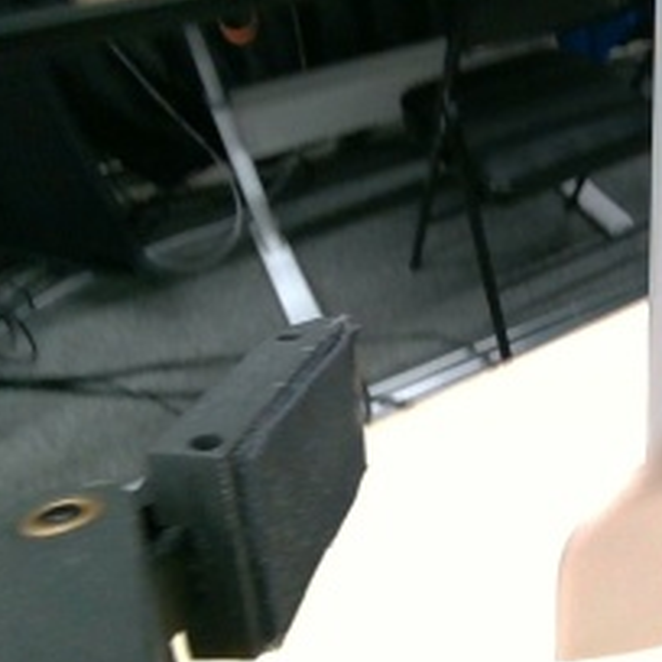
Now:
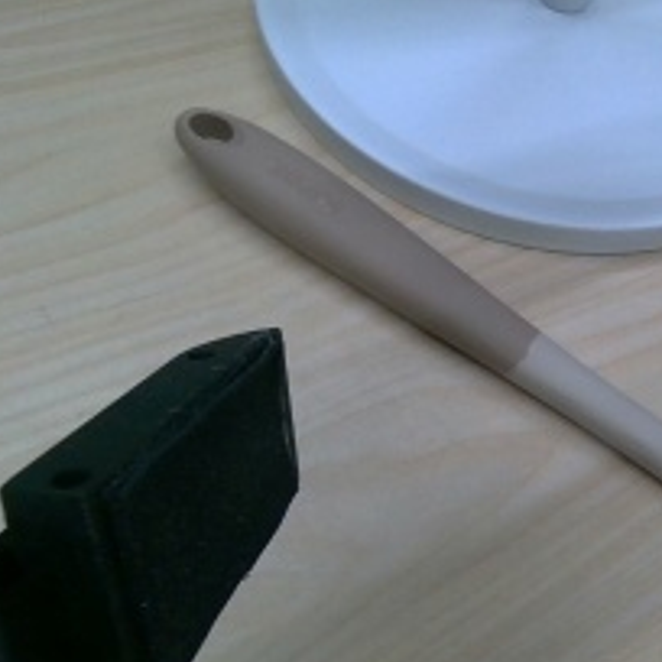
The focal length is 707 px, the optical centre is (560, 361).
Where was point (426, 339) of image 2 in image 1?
out of view
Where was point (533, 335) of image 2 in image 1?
out of view
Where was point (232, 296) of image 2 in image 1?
out of view
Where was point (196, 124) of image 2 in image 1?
out of view
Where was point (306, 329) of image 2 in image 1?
out of view
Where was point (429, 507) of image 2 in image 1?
out of view
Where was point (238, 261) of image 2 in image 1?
out of view
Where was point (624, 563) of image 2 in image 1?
out of view
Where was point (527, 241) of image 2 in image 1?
out of view
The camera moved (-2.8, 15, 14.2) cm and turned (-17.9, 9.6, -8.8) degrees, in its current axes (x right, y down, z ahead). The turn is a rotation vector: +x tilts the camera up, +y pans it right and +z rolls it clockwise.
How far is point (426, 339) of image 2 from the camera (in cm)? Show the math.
Match in image 1: out of view, so can't triangulate
Estimated depth: about 19.4 cm
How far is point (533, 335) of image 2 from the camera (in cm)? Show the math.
Match in image 1: out of view, so can't triangulate
Estimated depth: about 18.8 cm
